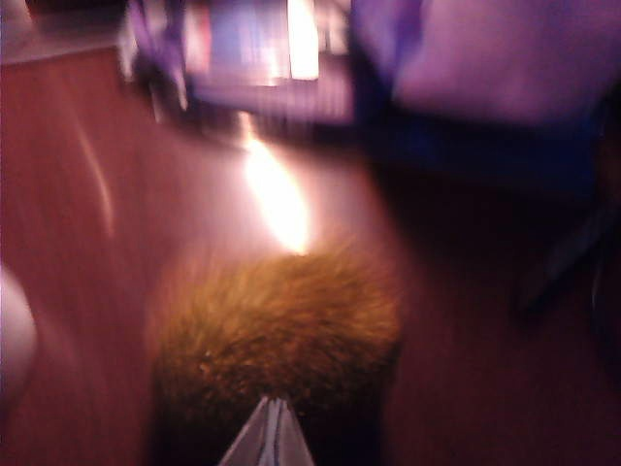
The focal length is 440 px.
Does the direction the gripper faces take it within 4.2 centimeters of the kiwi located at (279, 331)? yep
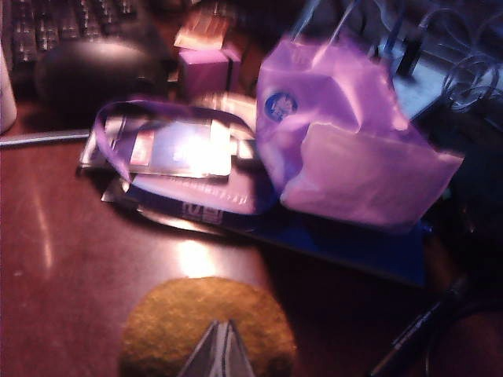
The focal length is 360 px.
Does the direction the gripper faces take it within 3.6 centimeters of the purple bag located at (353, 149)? nope
